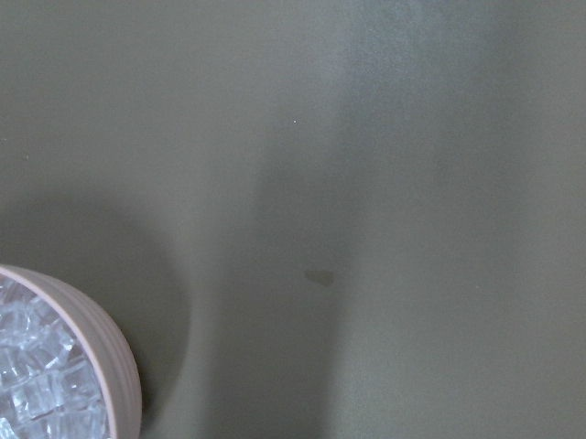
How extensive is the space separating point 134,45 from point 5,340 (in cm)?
23.3

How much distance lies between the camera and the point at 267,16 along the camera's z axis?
0.322m

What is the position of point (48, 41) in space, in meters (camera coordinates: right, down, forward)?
(-0.202, -0.145, 0.346)

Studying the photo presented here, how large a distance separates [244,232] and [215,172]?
5.2 cm

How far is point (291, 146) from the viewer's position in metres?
0.316

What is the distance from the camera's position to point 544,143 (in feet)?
0.962

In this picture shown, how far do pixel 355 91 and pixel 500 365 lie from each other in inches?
8.60

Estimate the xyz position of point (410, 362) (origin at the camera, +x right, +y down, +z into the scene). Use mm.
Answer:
(82, 102, 299)

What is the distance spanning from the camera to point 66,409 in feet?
0.858

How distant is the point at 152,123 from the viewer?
13.03 inches

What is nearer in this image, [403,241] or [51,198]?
[403,241]

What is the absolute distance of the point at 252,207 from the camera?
1.044 ft

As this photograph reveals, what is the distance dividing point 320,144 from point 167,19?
158 millimetres

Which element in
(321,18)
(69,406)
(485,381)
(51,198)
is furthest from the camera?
(51,198)

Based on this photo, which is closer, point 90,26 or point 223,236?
point 223,236

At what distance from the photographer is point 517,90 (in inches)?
11.68

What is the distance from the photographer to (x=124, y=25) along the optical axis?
0.337m

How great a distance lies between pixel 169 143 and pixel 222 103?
51mm

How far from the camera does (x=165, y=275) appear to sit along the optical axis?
1.068 ft

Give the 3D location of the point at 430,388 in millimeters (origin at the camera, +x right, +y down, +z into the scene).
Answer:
(96, 120, 297)

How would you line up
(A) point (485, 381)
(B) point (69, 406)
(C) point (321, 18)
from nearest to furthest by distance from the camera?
(B) point (69, 406) → (A) point (485, 381) → (C) point (321, 18)

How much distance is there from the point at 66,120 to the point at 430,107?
0.932 ft

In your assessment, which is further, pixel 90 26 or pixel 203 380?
pixel 90 26
